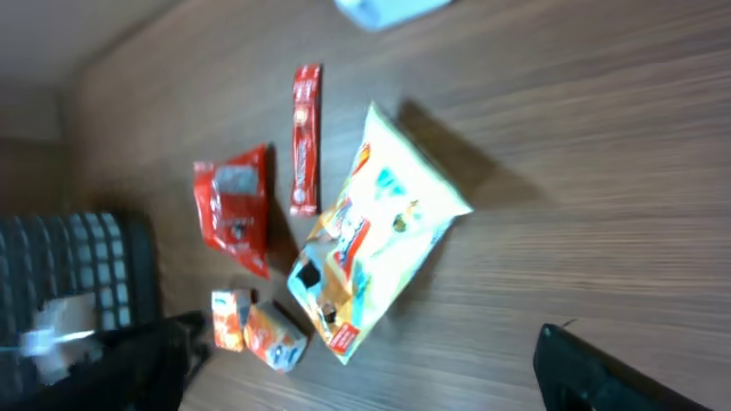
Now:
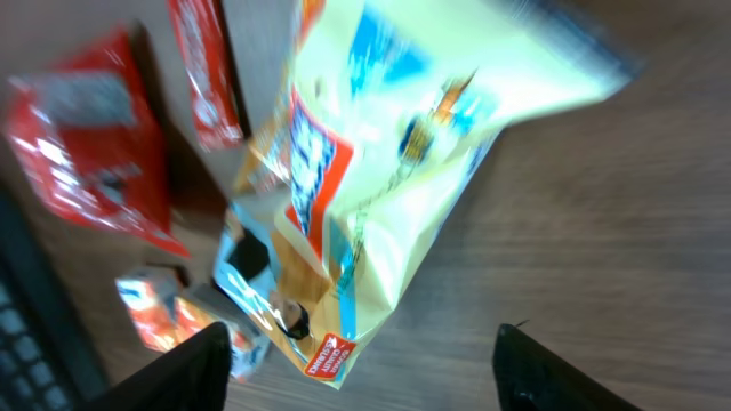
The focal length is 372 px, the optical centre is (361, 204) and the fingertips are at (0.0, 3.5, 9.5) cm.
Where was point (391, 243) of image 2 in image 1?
[386, 275]
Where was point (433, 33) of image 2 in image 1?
[408, 180]
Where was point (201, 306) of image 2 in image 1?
[264, 314]
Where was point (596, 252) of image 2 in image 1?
[496, 296]
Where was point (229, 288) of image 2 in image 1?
[294, 291]
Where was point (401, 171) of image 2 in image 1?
[393, 237]
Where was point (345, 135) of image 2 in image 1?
[368, 216]
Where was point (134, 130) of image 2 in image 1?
[256, 200]
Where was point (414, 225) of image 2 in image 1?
[399, 267]
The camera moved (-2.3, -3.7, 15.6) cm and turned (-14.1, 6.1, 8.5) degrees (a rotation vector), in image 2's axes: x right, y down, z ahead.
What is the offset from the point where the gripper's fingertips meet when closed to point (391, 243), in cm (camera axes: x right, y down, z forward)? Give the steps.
Match in image 1: (386, 275)
Lens distortion: small
With the camera's turn undone = (386, 275) rotated by (14.1, -6.1, -8.5) degrees = (350, 181)
Parallax in y = 181 - 243 = -62 px
Pixels from centre = 181 - 204 = -23 px
Depth = (focal length × move down - pixels from centre × move ahead) / parallax = (372 × (-3.7) - (-23) × 15.6) / (-62) = (-1376.4 - (-358.8)) / (-62) = -1017.6 / (-62) = 16.4 cm
Right of the camera = (x - centre x) × depth / focal length = (391 - 361) × 16.4 / 372 = 1.3 cm
Down from the camera = (y - centre y) × depth / focal length = (243 - 204) × 16.4 / 372 = 1.7 cm
Offset = (right, down, depth) - fingertips = (1.3, 1.7, 16.4) - (0.0, 3.5, 9.5) = (1.3, -1.8, 6.9) cm
Would the fingertips close on that exact spot? no
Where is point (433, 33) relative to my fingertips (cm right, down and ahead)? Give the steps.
Match in image 1: (408, 180)
Lens distortion: small
With the camera's turn undone = (408, 180) rotated by (14.1, -6.1, -8.5) degrees = (358, 81)
Parallax in x = 358 - 433 = -75 px
Pixels from centre = 358 - 361 = -3 px
Depth = (focal length × move right - pixels from centre × move ahead) / parallax = (372 × (-2.3) - (-3) × 15.6) / (-75) = (-855.6 - (-46.8)) / (-75) = -808.8 / (-75) = 10.8 cm
Right of the camera = (x - centre x) × depth / focal length = (433 - 361) × 10.8 / 372 = 2.1 cm
Down from the camera = (y - centre y) × depth / focal length = (33 - 204) × 10.8 / 372 = -5.0 cm
Offset = (right, down, depth) - fingertips = (2.1, -5.0, 10.8) - (0.0, 3.5, 9.5) = (2.1, -8.5, 1.3) cm
Would the fingertips close on that exact spot? no
